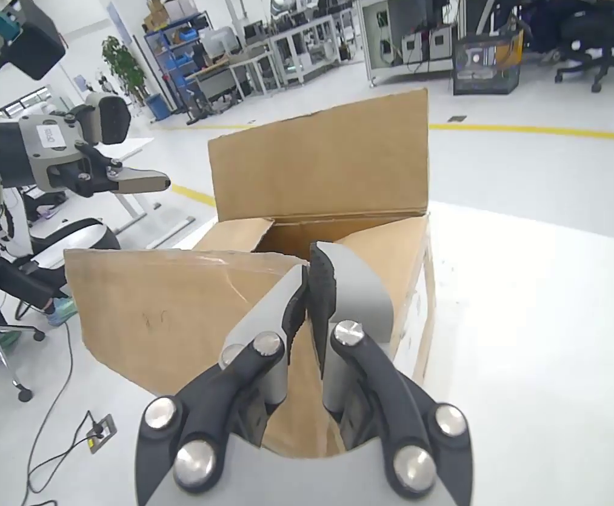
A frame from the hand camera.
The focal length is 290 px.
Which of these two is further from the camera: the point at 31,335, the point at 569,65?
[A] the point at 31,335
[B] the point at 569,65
B
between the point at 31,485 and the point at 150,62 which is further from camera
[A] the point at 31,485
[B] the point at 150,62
B
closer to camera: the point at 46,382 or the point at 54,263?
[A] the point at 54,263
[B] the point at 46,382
B
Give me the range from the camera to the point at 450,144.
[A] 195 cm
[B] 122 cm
A
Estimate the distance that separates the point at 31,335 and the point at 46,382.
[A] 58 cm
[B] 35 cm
A
